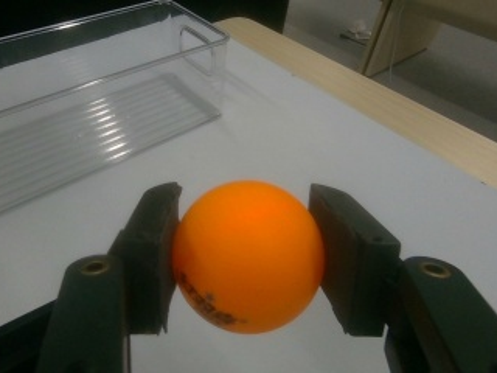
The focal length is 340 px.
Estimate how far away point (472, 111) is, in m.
1.50
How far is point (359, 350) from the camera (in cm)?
17.8
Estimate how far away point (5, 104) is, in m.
0.28
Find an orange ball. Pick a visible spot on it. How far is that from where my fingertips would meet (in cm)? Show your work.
Where the fingertips would meet: at (238, 206), depth ≈ 11.2 cm
Orange ball: at (247, 254), depth ≈ 7.4 cm
Ahead = object depth - fingertip depth = 7.4 - 11.2 = -3.8 cm
Right of the fingertips ≈ -0.1 cm
Down from the fingertips ≈ 0.8 cm
Distance = √(ahead² + right² + down²) = √((-3.8)² + (-0.1)² + 0.8²) = 3.9 cm
